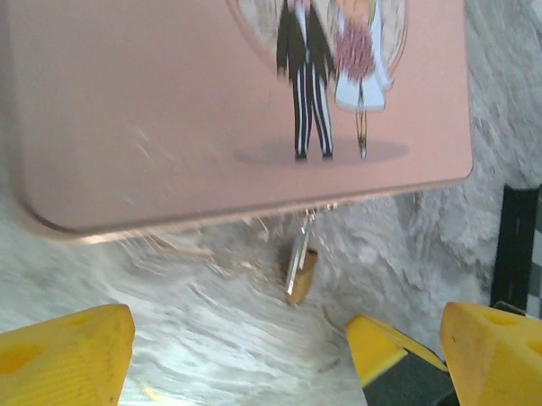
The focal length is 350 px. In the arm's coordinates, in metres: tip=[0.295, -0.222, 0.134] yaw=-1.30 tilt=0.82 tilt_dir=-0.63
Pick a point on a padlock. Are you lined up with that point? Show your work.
Padlock: at (301, 263)
Where the gripper would land if it went straight down: (141, 263)
Gap right in the picture ≈ 0.103 m
Gap up in the picture ≈ -0.010 m
Picture right, in the arm's axes = (cos(yaw), sin(yaw)) = (cos(-1.30), sin(-1.30)) = (0.267, -0.964)
Picture up, in the arm's axes = (-sin(yaw), cos(yaw)) = (0.964, 0.267)
Move = gap right × picture right + gap up × picture up = 0.103 × (0.267, -0.964) + (-0.010) × (0.964, 0.267) = (0.018, -0.102) m
Target = tip + move = (0.295, -0.222) + (0.018, -0.102) = (0.313, -0.324) m
Distance to move = √(0.018² + (-0.102)²) = 0.104 m
Lined up (within 0.02 m)? 0.104 ≥ 0.02, so no
